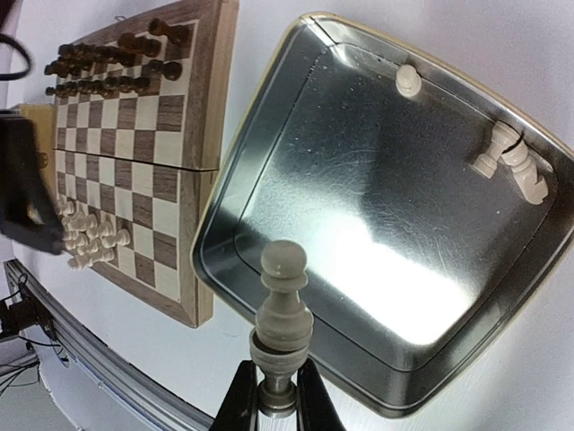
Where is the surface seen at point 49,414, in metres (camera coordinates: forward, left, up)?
(0.719, 0.817, -0.702)

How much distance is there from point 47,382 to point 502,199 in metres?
1.175

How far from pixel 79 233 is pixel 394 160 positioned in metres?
0.333

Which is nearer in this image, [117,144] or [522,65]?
[522,65]

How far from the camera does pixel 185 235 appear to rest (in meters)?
0.243

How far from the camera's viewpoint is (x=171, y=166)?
24.0 centimetres

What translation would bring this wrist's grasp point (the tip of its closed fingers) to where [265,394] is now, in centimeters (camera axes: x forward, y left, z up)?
(-0.8, 0.4, -0.4)

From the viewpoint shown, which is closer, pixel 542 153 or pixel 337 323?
pixel 542 153

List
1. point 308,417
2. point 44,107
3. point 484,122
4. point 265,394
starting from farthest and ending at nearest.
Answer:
point 44,107 > point 484,122 > point 265,394 > point 308,417

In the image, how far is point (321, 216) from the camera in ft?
0.702

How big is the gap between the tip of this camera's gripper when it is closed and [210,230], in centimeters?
12.3

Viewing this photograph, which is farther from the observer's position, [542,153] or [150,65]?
[150,65]

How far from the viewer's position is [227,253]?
23.3 cm

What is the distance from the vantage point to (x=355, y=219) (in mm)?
203

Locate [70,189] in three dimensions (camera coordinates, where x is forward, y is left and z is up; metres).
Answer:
(0.327, 0.265, 0.034)

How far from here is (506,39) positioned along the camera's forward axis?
0.136 m

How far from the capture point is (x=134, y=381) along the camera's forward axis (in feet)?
1.251

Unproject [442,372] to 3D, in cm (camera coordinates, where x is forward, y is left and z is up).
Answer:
(15.6, -10.0, -9.7)

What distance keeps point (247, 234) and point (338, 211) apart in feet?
0.254

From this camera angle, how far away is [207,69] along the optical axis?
0.679ft

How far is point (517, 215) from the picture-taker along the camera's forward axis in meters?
0.152

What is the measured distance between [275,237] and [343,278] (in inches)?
2.33

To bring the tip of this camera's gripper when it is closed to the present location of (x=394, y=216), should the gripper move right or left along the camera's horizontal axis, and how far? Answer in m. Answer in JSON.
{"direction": "right", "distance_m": 0.074}

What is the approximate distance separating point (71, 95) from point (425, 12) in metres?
0.372

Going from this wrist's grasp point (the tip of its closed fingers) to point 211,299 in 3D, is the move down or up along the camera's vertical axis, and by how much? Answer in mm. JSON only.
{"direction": "down", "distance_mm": 25}

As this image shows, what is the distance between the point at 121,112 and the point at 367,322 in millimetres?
282

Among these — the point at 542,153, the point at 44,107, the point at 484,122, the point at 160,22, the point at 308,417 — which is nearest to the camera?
the point at 308,417
